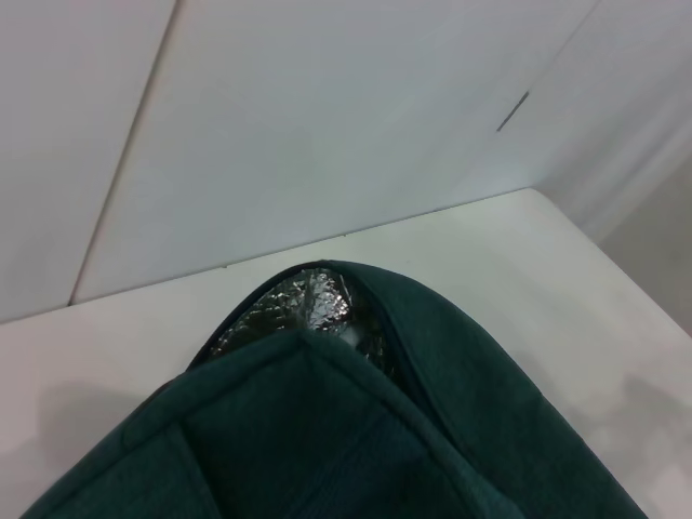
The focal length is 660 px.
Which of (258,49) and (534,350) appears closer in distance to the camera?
(258,49)

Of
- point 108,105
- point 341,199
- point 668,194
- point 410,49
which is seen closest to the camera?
point 108,105

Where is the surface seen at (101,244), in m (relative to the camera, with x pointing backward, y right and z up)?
(-0.361, -0.130, 0.010)

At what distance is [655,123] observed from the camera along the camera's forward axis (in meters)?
1.023

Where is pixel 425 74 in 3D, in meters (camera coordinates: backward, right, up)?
(-0.440, 0.057, 0.126)

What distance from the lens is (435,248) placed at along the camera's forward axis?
63.1cm

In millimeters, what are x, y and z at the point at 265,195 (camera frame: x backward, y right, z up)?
(-431, -48, 44)

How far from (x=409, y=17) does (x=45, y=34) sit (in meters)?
0.209

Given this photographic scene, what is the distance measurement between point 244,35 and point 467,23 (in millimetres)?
180

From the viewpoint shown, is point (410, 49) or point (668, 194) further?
point (668, 194)

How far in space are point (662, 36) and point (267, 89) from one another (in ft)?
1.761

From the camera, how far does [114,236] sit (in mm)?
362

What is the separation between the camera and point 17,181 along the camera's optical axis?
28.8 cm

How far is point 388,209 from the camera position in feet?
1.934

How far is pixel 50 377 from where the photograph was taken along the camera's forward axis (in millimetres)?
353

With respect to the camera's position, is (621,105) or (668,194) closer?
(621,105)

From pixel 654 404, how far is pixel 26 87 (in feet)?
1.966

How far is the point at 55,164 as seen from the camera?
0.294m

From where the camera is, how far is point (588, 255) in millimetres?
787

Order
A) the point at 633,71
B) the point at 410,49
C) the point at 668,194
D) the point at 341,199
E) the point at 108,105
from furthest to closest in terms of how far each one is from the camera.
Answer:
the point at 668,194
the point at 633,71
the point at 341,199
the point at 410,49
the point at 108,105

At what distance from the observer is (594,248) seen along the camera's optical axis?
807mm

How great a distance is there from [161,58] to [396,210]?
34.5 cm

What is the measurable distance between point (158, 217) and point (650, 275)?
1.611 m
